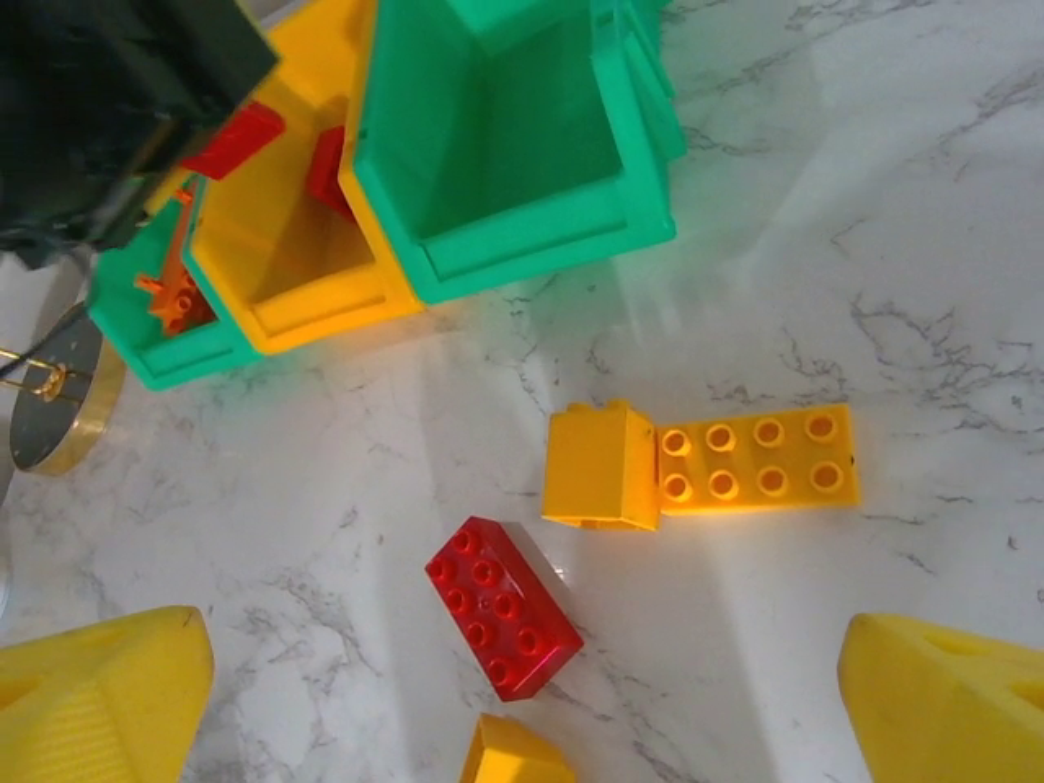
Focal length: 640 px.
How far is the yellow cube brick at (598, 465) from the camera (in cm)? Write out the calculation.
True size ≈ 3.9 cm
Endpoints: (547, 465), (656, 465)
Size in the image = 656 - 547 = 109 px
Depth = focal length · true size / size in the image = 640 · 3.9 / 109 = 22.9 cm
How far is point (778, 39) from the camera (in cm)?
26.7
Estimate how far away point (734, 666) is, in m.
0.206
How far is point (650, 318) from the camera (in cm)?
26.3
